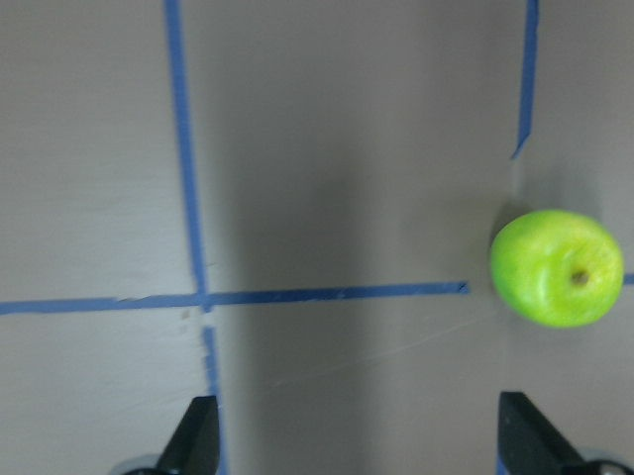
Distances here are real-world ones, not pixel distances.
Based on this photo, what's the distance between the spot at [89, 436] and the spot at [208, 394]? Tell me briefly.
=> They're about 102 millimeters apart.
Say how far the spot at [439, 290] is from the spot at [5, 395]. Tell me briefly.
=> I get 347 millimeters.
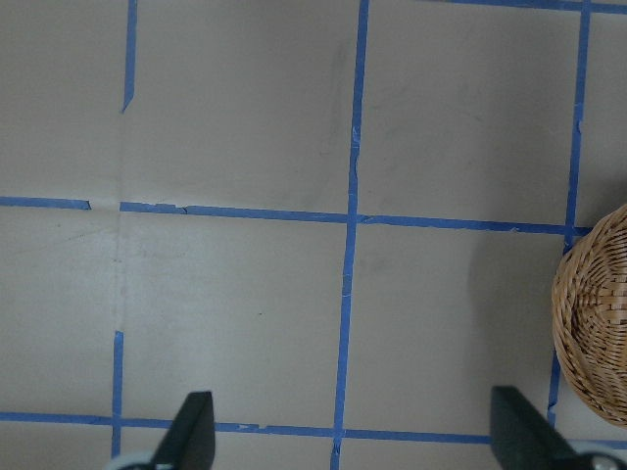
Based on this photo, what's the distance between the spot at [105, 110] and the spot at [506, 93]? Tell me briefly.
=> They're about 427 millimeters apart.
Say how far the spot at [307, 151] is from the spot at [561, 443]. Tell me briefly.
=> I get 408 millimeters.
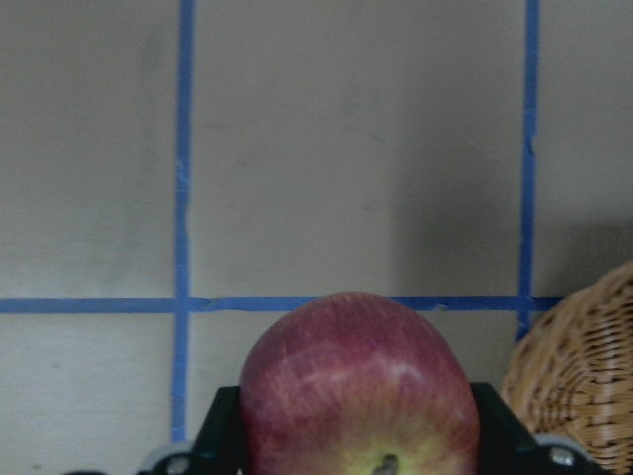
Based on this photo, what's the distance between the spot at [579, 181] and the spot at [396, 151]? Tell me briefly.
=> They're about 134 millimeters apart.
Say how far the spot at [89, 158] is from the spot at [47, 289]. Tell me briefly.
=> I get 90 millimeters.
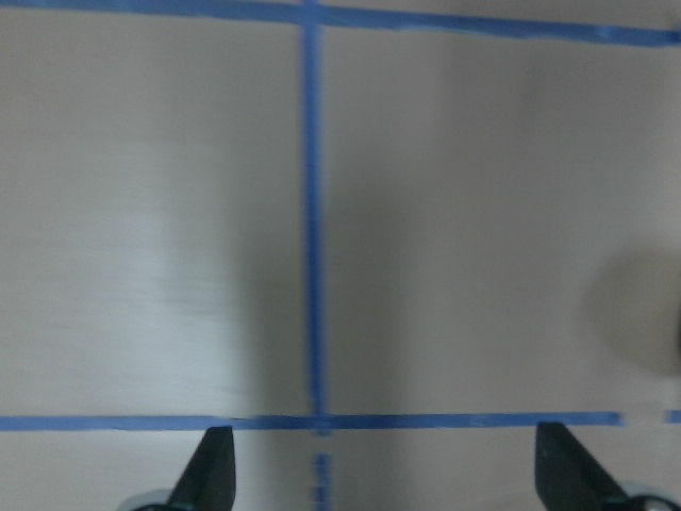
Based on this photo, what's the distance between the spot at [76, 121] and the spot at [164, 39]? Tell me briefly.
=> They're about 68 millimeters apart.
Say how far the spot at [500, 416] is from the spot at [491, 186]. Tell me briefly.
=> I get 155 millimeters.
